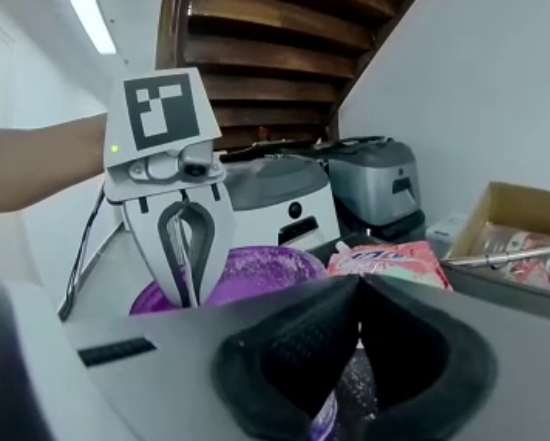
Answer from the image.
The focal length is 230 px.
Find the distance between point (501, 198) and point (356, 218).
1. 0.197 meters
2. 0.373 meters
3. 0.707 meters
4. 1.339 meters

3.

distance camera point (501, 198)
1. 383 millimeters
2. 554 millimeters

2.

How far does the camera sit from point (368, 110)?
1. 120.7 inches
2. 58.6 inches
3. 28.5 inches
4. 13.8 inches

2.

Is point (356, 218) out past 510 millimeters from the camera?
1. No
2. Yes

2.

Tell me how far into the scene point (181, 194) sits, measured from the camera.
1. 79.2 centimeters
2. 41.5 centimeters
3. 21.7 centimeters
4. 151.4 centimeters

3.

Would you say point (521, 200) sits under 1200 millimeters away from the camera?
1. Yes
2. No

1.

